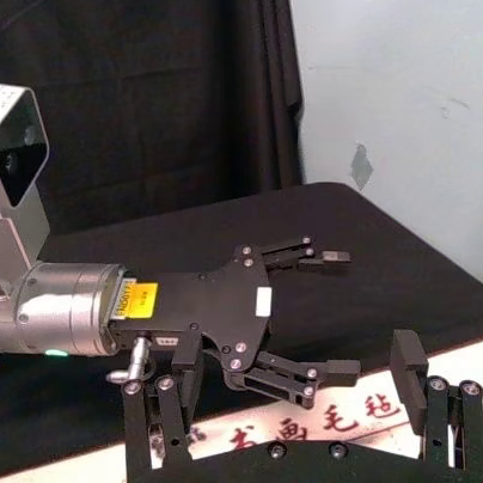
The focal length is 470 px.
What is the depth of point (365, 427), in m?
0.350
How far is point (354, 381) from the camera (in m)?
0.260
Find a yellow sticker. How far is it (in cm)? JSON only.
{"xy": [139, 297], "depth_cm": 28.5}
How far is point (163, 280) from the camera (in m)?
0.295
